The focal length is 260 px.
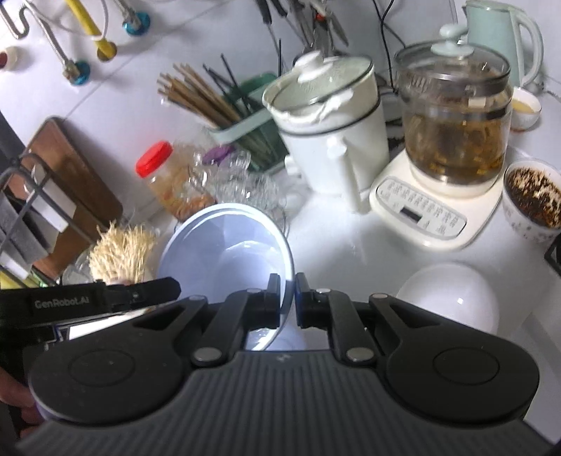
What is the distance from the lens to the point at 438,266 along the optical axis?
0.24 m

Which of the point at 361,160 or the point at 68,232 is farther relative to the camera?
the point at 68,232

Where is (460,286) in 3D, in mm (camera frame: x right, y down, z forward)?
(193, 78, 231)

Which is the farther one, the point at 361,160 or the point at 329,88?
the point at 361,160

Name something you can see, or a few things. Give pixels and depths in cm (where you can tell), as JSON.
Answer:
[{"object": "chopstick holder", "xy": [245, 122], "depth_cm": 44.4}, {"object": "pale blue bowl", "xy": [224, 253], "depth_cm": 19.5}, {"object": "glass tea kettle", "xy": [452, 133]}, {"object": "stained cup", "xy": [529, 207]}, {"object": "white bowl", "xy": [448, 298], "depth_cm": 24.3}]

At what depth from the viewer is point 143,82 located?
1.389ft

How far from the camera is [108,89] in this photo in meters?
0.40

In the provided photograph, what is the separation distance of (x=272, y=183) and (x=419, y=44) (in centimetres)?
29.9

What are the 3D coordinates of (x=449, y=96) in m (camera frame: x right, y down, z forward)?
(0.166, -0.120, 0.203)

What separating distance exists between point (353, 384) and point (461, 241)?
290 mm

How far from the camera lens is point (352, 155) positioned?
0.35m

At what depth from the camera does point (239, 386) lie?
1.76 inches

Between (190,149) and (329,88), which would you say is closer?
(329,88)

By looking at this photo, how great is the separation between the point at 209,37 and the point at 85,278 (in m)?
0.66

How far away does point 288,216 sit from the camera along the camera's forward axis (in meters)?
0.44

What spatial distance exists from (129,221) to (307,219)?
0.38 metres

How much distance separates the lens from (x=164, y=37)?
0.38 m

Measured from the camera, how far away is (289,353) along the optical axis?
0.06 m
